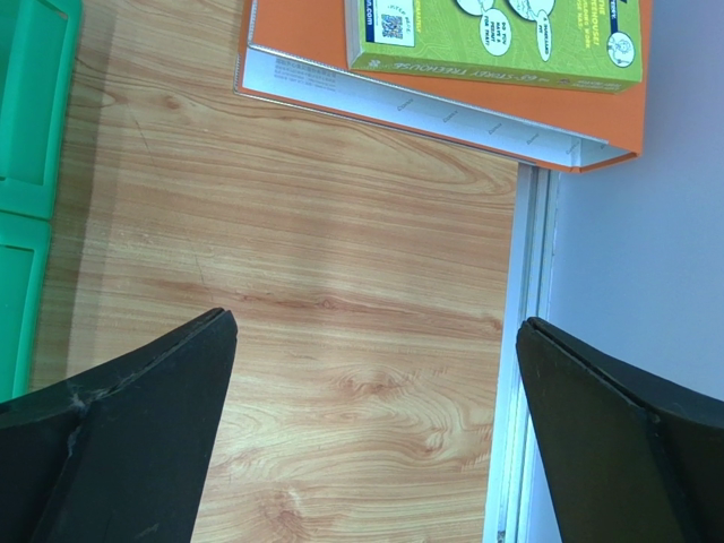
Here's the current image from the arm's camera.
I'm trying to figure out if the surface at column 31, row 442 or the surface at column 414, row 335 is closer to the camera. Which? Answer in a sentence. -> Depth-wise, of the surface at column 31, row 442 and the surface at column 414, row 335, the nearer is the surface at column 31, row 442.
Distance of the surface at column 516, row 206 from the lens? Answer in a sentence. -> The camera is separated from the surface at column 516, row 206 by 40.7cm.
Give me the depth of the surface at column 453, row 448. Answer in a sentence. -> The photo places the surface at column 453, row 448 at a depth of 36.7cm.
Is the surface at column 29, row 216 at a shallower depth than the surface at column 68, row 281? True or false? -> true
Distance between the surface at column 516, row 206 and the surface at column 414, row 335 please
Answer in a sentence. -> The surface at column 414, row 335 lies at a distance from the surface at column 516, row 206 of about 14.6cm.
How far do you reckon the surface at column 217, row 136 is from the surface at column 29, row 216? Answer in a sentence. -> A straight line from the surface at column 217, row 136 to the surface at column 29, row 216 would be 11.5cm long.
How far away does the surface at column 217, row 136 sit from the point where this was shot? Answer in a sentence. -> In this image, the depth of the surface at column 217, row 136 is roughly 31.1cm.
